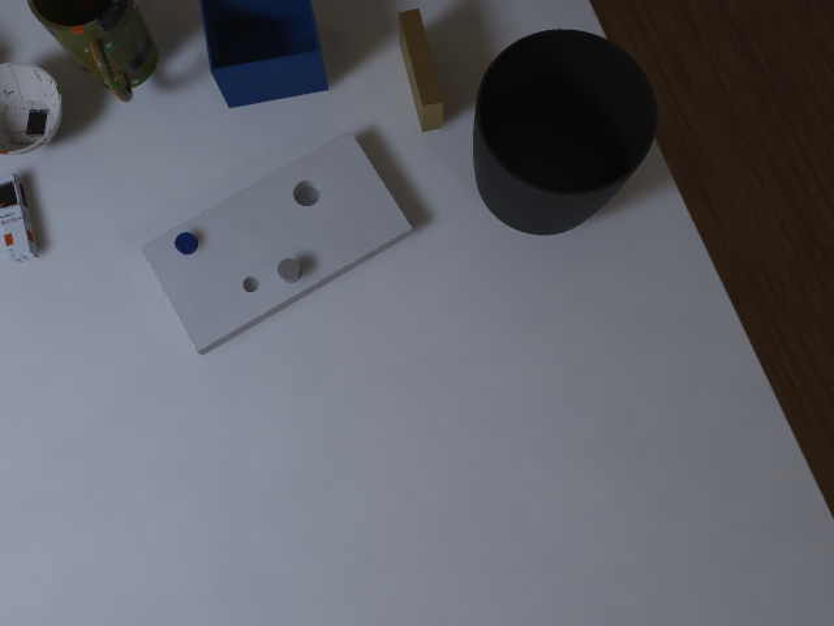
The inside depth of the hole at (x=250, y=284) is 0.008 m.
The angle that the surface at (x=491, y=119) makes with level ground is 84 deg.
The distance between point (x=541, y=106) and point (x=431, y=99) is 0.112 m.
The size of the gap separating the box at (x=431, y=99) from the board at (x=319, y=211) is 0.060 m.
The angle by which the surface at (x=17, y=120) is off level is 0 deg.
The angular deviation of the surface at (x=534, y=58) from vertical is 2 deg.
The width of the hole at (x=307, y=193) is 0.025 m.
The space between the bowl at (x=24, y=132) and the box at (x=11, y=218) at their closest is 0.017 m.
